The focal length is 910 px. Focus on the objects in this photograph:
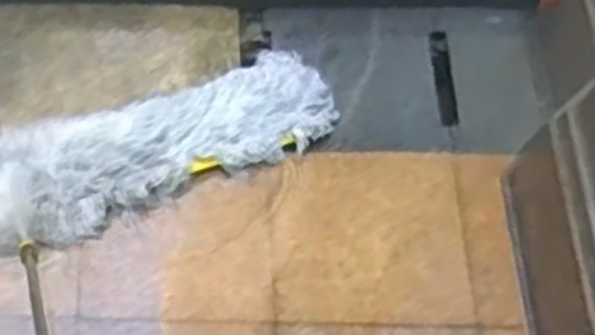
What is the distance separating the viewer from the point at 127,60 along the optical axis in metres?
1.618

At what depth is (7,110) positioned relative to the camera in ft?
5.013

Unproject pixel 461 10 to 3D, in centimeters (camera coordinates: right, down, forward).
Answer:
(27.2, -26.5, 166.4)

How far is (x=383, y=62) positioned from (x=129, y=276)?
1.969 ft

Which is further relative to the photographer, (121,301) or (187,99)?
(187,99)

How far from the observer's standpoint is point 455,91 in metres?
1.662

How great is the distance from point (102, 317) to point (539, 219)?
653 mm

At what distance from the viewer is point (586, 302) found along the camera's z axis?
49.96 inches

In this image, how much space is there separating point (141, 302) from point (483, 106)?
69.4 centimetres

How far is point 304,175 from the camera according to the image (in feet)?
4.948

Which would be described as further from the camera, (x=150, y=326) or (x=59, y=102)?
(x=59, y=102)

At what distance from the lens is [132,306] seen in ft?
4.430

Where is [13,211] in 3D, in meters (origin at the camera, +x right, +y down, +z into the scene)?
(-0.426, 0.064, 1.326)

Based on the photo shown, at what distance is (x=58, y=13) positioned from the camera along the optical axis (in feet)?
5.319

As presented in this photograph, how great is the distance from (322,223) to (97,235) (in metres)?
0.355

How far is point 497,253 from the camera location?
147.1 cm

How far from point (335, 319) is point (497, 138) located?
48.2cm

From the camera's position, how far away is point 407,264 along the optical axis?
145.1cm

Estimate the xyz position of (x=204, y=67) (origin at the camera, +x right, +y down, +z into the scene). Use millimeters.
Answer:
(-164, -176, 1614)

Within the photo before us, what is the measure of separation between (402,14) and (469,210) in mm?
384
